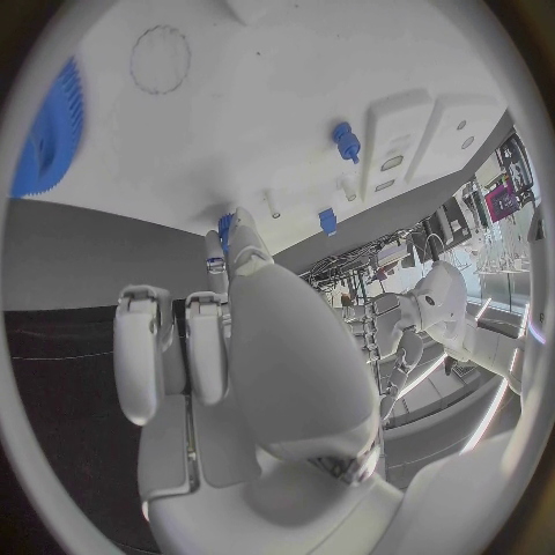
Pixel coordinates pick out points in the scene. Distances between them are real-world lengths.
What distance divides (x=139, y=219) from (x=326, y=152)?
14.4 centimetres

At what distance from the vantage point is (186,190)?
0.289 feet

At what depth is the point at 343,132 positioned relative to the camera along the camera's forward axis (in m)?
0.07

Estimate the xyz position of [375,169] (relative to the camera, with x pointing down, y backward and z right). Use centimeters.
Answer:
(-7.8, -11.0, 9.3)

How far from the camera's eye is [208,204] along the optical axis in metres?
0.11

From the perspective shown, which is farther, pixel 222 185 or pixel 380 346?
pixel 380 346

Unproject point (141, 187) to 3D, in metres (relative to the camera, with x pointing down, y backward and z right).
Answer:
(-0.043, -0.069, -0.079)

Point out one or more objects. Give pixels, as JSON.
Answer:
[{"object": "blue toothed gear", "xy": [46, 132]}]

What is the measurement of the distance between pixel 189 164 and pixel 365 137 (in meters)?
0.12

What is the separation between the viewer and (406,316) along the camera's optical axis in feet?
0.67

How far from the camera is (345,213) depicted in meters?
0.20

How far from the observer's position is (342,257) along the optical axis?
56.7cm

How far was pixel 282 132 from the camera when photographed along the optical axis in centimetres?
7.4

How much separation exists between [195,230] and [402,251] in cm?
96.9

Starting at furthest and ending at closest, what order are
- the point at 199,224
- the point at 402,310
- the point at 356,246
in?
1. the point at 356,246
2. the point at 402,310
3. the point at 199,224

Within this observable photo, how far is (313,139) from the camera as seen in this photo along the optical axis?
0.08 metres

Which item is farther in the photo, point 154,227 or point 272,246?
point 272,246

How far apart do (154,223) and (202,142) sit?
71 mm
